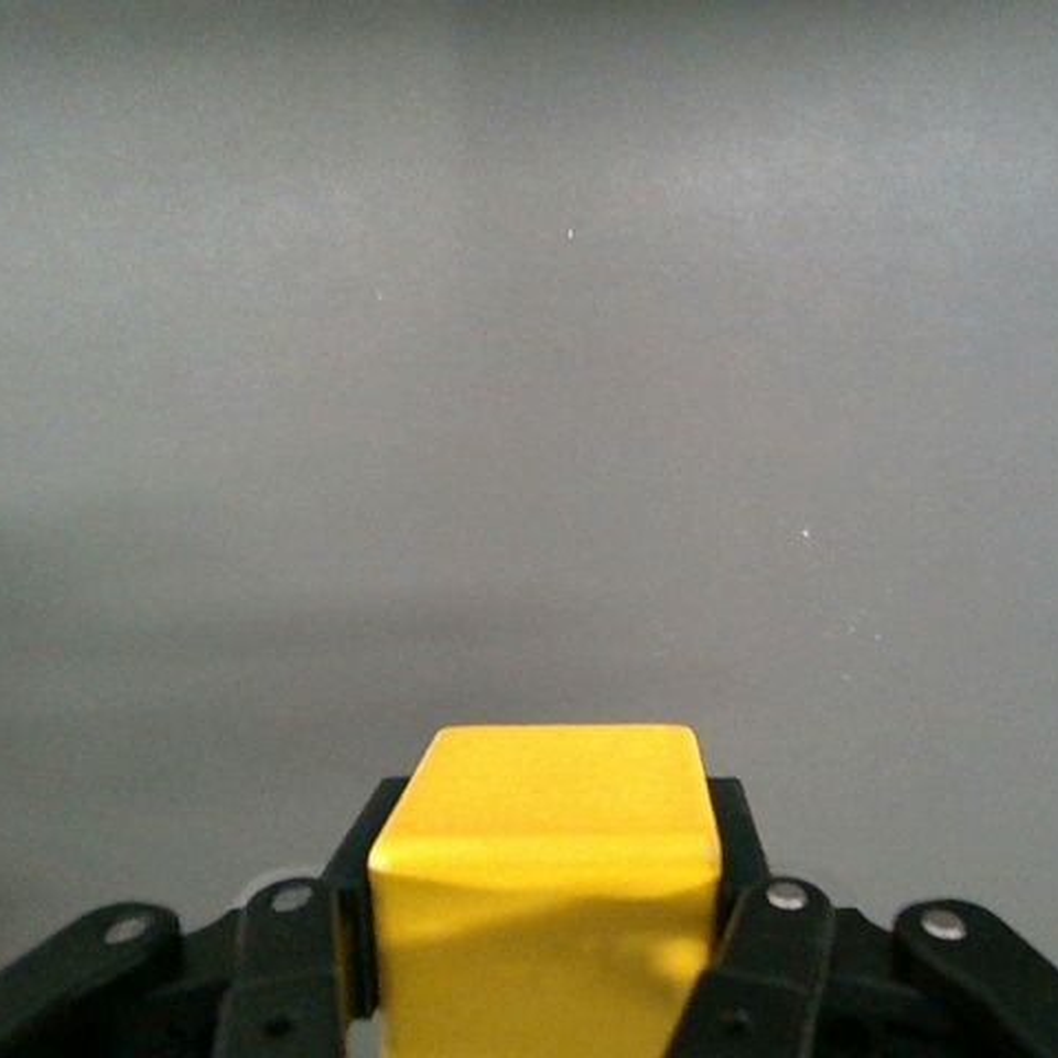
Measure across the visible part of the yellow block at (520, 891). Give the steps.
True size ~ 4.8 cm
Edges: (373, 891), (715, 891)
Size in the image = 715 - 373 = 342 px
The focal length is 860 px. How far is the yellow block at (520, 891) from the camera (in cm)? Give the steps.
Distance from the camera = focal length * true size / size in the image = 860 * 4.8 / 342 = 12.1 cm
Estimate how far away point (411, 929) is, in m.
0.119
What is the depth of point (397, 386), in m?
0.528
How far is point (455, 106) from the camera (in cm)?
49.2
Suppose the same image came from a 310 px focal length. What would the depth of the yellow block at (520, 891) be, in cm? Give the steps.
Distance from the camera = focal length * true size / size in the image = 310 * 4.8 / 342 = 4.4 cm
